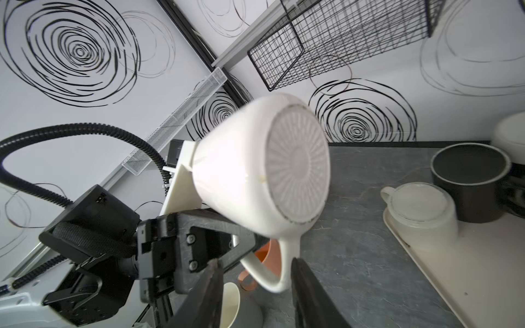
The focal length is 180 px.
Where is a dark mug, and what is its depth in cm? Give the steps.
Location: (471, 167)
Opposite edges: (470, 221), (471, 142)
Apparent span = √((471 - 470)² + (221 - 142)²) = 79 px
Actual span ≈ 12.0 cm
Depth = focal length × actual span / apparent span = 180 × 12.0 / 79 = 27.3 cm
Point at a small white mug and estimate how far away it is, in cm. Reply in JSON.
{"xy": [422, 207], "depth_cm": 28.7}
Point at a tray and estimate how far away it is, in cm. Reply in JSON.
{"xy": [465, 283], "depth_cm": 26.7}
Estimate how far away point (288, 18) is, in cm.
41.3
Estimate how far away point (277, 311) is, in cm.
40.3
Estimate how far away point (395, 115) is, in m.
0.475
